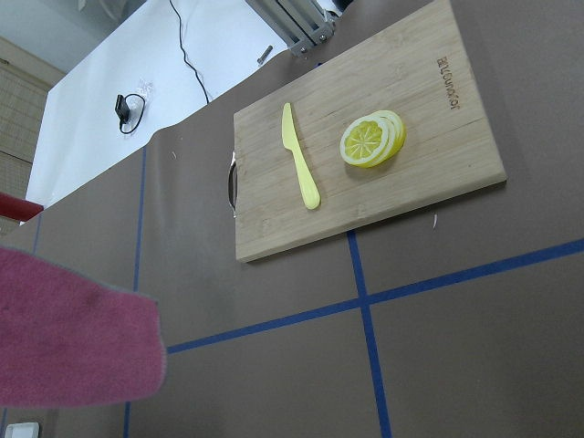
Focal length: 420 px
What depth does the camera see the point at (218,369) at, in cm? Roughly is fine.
53 cm

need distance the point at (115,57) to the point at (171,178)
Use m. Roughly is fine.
0.79 m

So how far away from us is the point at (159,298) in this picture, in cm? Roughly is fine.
64 cm

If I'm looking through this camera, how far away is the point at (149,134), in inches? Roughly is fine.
41 in

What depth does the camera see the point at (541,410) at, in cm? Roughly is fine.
32 cm

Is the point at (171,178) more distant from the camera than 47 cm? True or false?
True

